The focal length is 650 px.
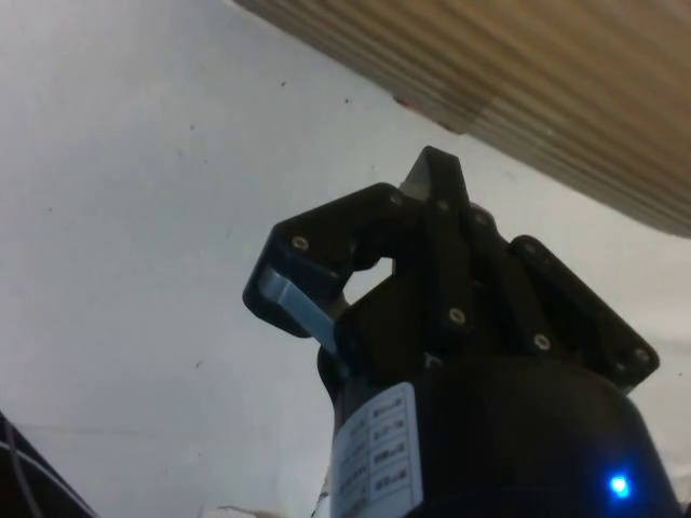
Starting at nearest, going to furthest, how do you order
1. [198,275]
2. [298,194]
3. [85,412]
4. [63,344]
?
[298,194]
[198,275]
[63,344]
[85,412]

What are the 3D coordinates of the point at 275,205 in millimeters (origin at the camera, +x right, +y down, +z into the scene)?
(-57, -52, 518)

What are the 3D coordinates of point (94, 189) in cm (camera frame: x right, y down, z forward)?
(-19.0, -6.1, 49.6)

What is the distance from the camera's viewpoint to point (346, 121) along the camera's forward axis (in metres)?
0.470

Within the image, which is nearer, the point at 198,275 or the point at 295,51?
the point at 295,51

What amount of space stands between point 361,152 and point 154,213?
16.8 centimetres

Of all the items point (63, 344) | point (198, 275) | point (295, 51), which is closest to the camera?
point (295, 51)

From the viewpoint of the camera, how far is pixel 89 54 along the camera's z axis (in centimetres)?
42.3

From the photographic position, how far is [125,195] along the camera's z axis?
1.646 ft

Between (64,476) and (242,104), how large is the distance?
55.1 cm

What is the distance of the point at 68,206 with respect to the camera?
19.89 inches

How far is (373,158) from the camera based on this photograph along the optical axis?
0.493 meters

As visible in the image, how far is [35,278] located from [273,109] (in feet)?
0.854

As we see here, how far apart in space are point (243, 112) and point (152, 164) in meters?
0.081

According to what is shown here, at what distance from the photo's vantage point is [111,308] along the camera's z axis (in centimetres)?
58.6

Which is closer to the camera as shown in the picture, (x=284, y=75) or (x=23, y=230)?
(x=284, y=75)

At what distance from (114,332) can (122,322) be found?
0.018 meters

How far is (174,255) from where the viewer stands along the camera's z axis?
0.547 metres

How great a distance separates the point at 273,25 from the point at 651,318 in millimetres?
459

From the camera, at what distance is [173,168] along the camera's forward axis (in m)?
0.488

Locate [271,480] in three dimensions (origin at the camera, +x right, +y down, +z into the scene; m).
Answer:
(-0.094, 0.259, 0.812)

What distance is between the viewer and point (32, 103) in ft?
1.455

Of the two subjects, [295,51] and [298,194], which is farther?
[298,194]
